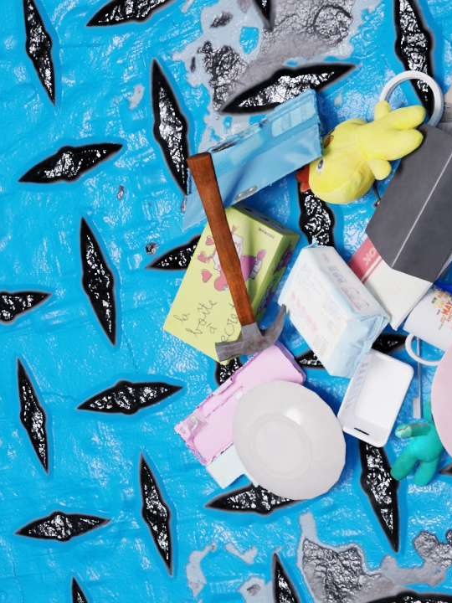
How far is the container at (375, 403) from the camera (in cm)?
111.1
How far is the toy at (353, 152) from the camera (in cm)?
104.3
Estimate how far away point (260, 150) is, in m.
1.073
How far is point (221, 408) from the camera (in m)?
1.173
